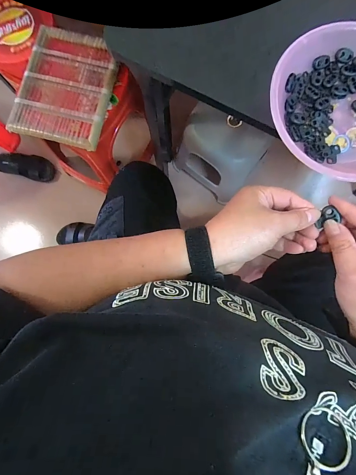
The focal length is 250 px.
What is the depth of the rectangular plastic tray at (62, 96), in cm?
65.7
